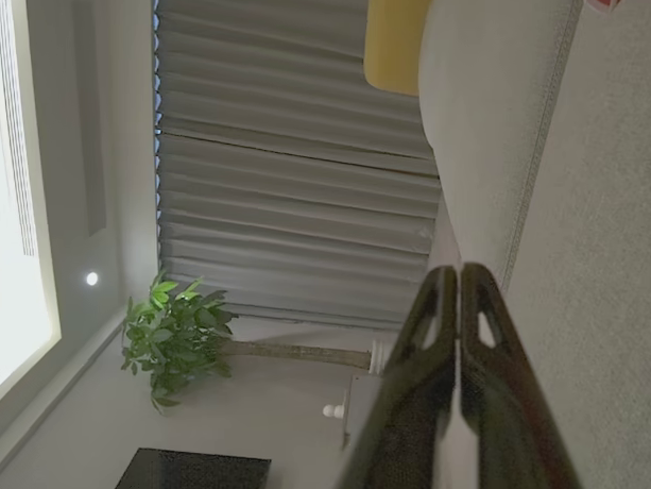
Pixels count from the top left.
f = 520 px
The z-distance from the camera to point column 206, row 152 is 399cm.
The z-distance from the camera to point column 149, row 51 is 372cm.
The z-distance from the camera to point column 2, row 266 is 339cm.
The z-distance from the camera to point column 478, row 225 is 68cm.
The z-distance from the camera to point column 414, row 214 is 394cm.
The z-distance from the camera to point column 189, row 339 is 364cm.
